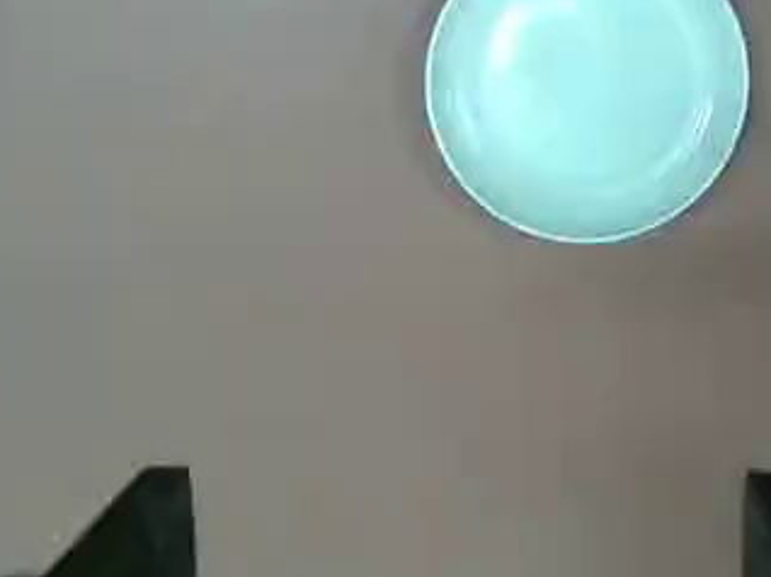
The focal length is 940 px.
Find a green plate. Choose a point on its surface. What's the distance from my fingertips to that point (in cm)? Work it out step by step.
Where the fingertips would meet: at (473, 486), depth ≈ 15.6 cm
Green plate: at (585, 52), depth ≈ 59.4 cm
Ahead = object depth − fingertip depth = 59.4 − 15.6 = 43.8 cm
Right of the fingertips ≈ 4.8 cm
Down from the fingertips ≈ -13.2 cm
Distance = √(ahead² + right² + down²) = √(43.8² + 4.8² + (-13.2)²) = 46.0 cm
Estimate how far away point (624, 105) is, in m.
0.599
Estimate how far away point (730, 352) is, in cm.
63.0
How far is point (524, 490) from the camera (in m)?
0.648
